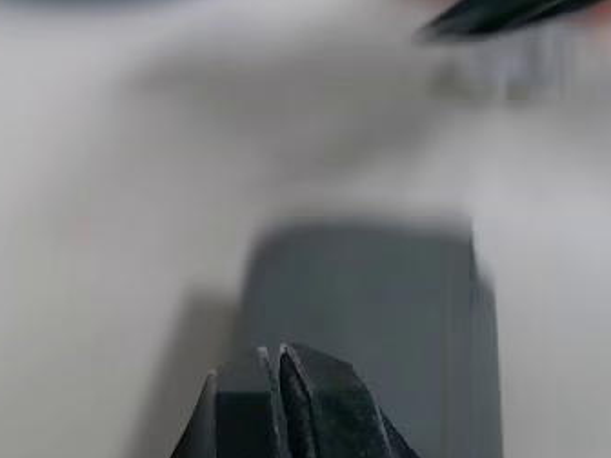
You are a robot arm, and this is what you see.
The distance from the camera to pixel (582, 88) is 0.315 m.
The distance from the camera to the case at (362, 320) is 0.146 m.
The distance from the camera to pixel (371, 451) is 0.069 m.
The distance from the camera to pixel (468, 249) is 0.173 m.
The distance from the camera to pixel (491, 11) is 0.191 m.
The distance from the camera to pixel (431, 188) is 0.248 m.
